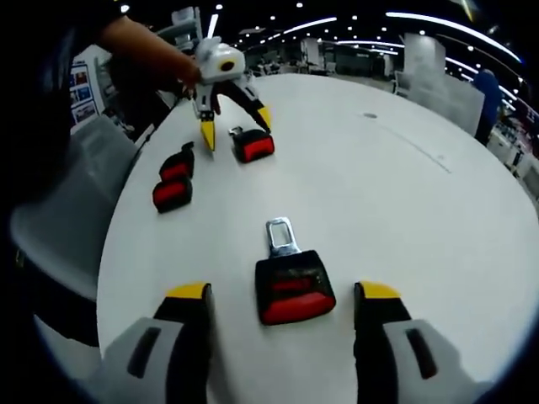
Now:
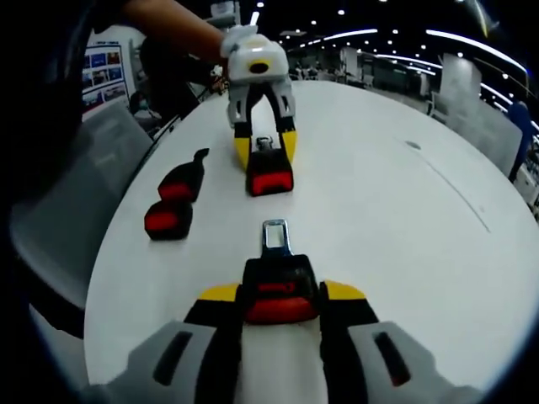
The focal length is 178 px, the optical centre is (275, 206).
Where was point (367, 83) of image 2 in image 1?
[330, 70]
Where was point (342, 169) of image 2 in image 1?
[308, 139]
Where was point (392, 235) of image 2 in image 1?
[354, 175]
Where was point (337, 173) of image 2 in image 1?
[304, 142]
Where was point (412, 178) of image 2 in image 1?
[369, 138]
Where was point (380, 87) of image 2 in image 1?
[343, 72]
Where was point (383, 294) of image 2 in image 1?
[356, 212]
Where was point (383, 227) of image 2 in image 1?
[346, 171]
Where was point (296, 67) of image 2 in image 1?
[258, 64]
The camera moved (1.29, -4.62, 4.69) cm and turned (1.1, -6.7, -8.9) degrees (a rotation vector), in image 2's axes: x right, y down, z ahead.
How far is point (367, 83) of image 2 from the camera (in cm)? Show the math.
Match in image 1: (330, 70)
Lens distortion: too large to triangulate
Estimated depth ≈ 396.1 cm
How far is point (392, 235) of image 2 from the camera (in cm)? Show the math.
Match in image 1: (354, 175)
Lens distortion: too large to triangulate
Estimated depth ≈ 14.5 cm
